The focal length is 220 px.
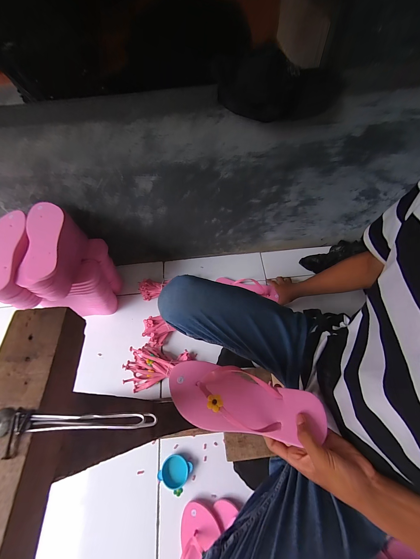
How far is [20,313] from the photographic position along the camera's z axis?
0.728ft

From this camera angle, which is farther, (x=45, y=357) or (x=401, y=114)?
(x=401, y=114)

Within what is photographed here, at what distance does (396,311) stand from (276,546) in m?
0.335

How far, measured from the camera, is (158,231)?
768 mm

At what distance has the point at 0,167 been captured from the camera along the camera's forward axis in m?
0.539

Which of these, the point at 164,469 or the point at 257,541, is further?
the point at 164,469

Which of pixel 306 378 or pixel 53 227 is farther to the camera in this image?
pixel 53 227

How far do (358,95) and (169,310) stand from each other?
59.4 cm

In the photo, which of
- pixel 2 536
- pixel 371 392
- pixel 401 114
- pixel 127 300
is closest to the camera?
pixel 2 536

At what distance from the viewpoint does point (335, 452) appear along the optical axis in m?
0.299

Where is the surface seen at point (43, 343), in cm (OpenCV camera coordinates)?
(-15.3, 5.9, 20.4)

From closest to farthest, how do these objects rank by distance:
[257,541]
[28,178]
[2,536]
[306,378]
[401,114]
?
1. [2,536]
2. [257,541]
3. [306,378]
4. [401,114]
5. [28,178]

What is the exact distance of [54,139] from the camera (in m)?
0.493

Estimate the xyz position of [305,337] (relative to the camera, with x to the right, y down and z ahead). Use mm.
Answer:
(194, 118, 452)

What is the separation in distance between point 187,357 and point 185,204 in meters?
0.477

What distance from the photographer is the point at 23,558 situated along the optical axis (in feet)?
0.511

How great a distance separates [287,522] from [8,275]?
713 millimetres

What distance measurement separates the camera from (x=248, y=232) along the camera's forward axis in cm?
79.9

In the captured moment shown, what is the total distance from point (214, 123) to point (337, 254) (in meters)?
0.580

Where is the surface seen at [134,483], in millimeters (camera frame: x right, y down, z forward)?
(-237, 639, 693)

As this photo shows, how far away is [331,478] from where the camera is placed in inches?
11.08

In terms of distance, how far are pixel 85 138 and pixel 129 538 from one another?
1.029 meters

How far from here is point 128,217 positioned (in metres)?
0.710
